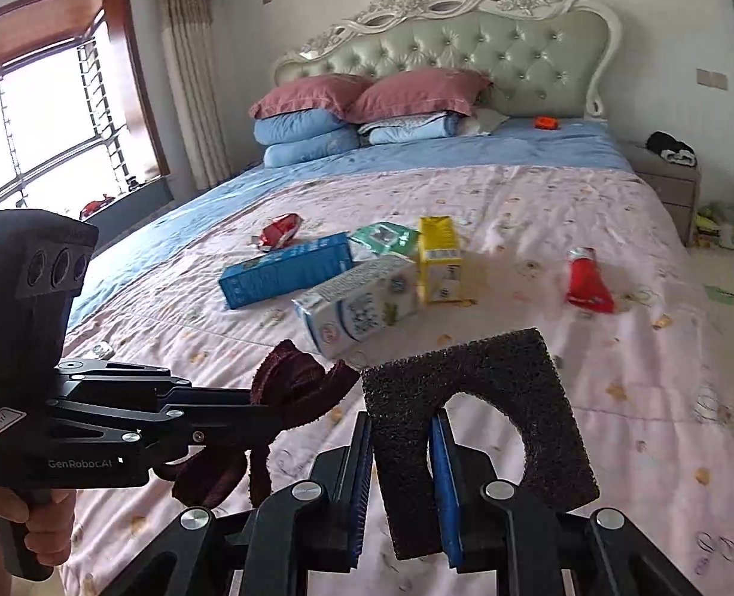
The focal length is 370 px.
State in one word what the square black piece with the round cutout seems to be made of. Foam
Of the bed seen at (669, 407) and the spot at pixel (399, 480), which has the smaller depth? the spot at pixel (399, 480)
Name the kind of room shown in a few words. A bedroom
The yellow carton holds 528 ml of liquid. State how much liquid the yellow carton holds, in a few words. 528 ml
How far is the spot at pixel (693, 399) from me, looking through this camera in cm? around 18.2 centimetres
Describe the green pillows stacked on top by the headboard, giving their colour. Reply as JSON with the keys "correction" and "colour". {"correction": "The pillows stacked on top are not green", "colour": "dusty pink"}
